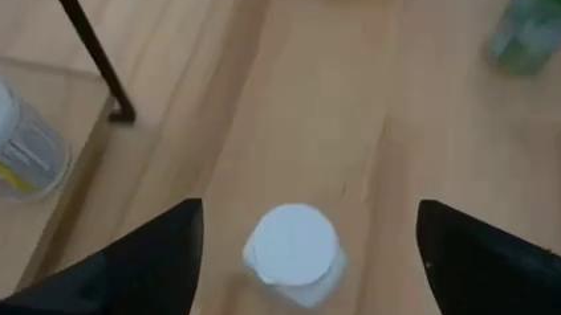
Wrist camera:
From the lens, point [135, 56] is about 350mm away.
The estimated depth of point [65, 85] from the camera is 285mm.
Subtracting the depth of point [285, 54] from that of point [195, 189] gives -51mm.
